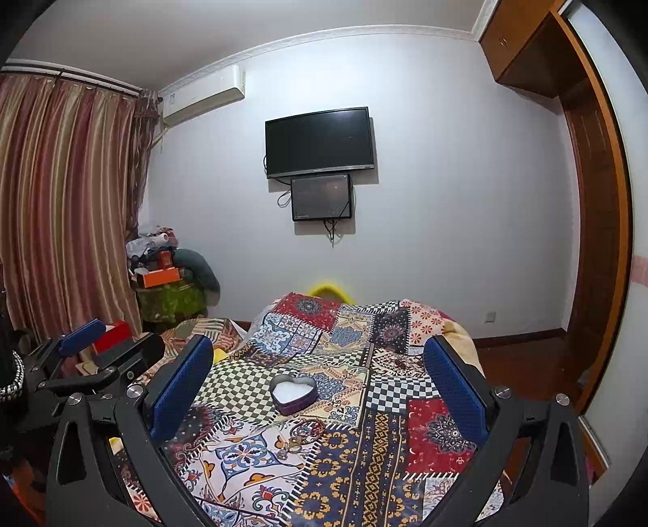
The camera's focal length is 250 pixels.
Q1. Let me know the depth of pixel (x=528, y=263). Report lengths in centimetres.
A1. ~135.7 centimetres.

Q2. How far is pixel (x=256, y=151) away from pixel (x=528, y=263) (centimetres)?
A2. ~220.6 centimetres.

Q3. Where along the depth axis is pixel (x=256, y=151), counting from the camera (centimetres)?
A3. ~169.2 centimetres.

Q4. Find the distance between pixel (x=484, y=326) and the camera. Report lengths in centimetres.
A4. ~153.4 centimetres.

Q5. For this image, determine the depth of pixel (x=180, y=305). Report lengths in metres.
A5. ~1.660 metres.

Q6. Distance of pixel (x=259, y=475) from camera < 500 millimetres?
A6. Yes.

